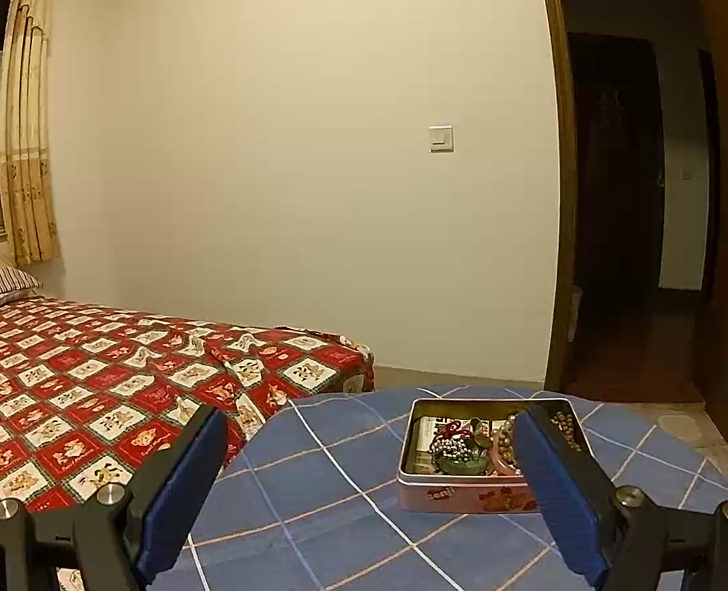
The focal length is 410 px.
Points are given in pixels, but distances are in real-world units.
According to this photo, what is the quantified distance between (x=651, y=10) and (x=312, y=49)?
9.086 ft

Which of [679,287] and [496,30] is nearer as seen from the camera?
[496,30]

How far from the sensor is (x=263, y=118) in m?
1.63

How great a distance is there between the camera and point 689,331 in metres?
2.09

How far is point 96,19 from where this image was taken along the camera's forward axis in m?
1.70

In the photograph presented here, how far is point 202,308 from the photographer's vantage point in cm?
203.3

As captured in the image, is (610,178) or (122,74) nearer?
(122,74)

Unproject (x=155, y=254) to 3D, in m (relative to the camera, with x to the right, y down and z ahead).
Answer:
(-1.152, -0.227, 2.052)

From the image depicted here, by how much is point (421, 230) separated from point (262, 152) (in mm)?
772

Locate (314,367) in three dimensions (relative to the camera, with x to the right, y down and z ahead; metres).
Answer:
(-0.087, 0.124, 0.702)

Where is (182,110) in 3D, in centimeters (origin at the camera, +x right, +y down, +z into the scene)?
(-91.1, -92.8, 175.7)

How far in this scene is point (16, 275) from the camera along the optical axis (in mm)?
1357

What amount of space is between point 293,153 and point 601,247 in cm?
234.5

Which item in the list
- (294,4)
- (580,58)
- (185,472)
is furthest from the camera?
(580,58)

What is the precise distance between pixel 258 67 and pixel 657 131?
9.087ft

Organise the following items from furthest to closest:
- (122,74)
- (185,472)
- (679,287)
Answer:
(679,287), (122,74), (185,472)

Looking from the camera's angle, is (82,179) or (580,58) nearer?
(82,179)

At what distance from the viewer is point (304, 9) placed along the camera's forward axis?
4.702 feet

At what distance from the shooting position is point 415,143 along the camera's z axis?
1.46 metres

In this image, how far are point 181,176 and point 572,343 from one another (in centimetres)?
227.9

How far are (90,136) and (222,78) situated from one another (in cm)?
102.1

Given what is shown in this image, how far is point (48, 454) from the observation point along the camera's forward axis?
400 millimetres

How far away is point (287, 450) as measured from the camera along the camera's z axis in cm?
45.3
